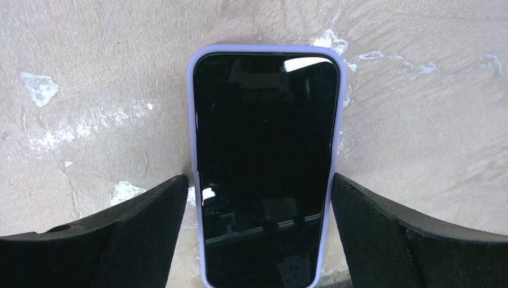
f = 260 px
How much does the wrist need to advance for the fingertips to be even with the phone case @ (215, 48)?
Still 1.4 inches.

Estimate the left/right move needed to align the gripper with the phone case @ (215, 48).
That's 0.7 inches left.

